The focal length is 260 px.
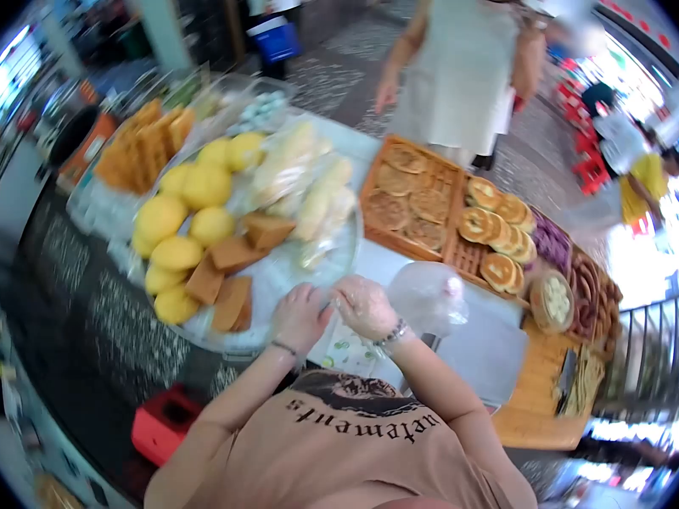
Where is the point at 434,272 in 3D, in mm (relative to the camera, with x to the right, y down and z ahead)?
(167, 31, 435)

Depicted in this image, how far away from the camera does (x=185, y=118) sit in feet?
1.690

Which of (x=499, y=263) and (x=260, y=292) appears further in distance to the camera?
(x=499, y=263)

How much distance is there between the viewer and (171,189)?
0.493 meters

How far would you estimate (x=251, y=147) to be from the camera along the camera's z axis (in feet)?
1.826

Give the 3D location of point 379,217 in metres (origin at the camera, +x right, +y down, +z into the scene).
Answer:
(0.116, -0.107, 0.750)

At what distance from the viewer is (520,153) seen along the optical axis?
6.686 feet

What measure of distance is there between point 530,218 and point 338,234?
739 mm

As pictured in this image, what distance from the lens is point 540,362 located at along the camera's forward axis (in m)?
0.667

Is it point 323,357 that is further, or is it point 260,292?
point 323,357

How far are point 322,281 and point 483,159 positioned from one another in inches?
34.52

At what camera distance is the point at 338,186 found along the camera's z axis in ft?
1.672

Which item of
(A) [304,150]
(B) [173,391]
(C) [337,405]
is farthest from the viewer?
(B) [173,391]

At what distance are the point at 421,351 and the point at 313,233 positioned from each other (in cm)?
29.0

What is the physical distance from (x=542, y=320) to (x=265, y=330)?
841mm

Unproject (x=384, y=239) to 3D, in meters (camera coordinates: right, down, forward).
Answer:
(0.127, -0.043, 0.735)

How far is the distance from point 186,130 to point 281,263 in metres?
0.454

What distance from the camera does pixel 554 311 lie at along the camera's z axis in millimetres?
648

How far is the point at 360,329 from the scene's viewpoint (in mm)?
368

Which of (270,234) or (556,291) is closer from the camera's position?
(270,234)

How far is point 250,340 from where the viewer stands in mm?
488

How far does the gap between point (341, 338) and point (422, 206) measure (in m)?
0.465

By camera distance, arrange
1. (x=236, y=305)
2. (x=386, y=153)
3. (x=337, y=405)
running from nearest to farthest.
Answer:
(x=337, y=405), (x=236, y=305), (x=386, y=153)
